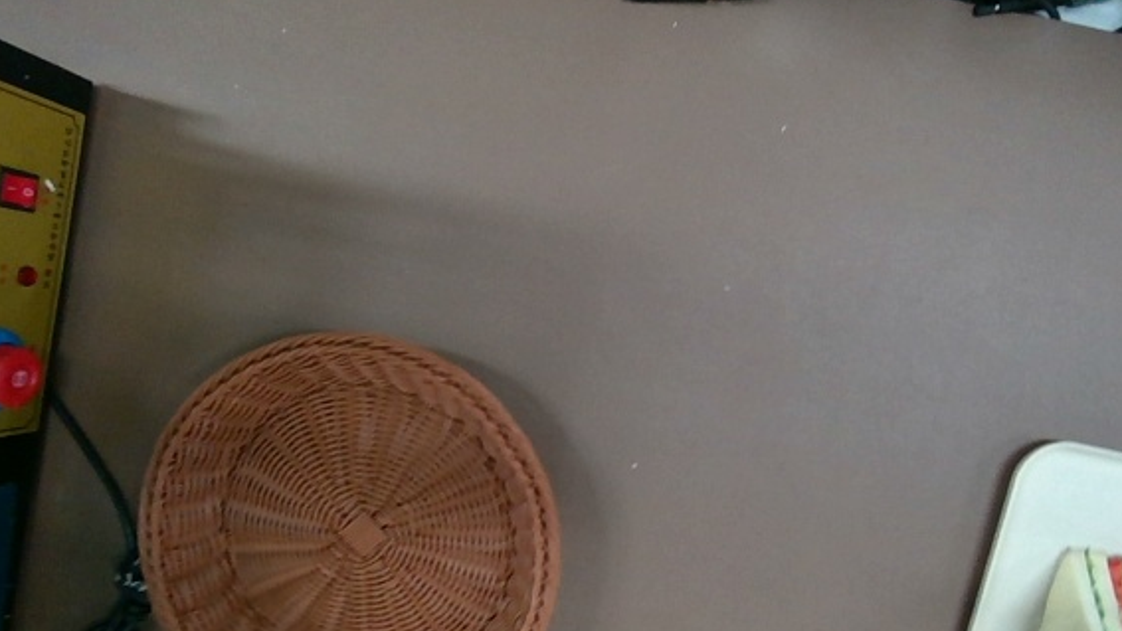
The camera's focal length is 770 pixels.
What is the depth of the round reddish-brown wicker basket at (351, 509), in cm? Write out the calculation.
Physical size ≈ 28.7 cm
Edge pixels: (161, 443), (543, 630)
Size in pixels = √((543 - 161)² + (630 - 443)²) = 425 px
Distance from the camera = focal length × physical size / size in pixels = 770 × 28.7 / 425 = 52.0 cm
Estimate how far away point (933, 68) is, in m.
0.515
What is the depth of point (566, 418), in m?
0.555
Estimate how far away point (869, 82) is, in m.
0.519
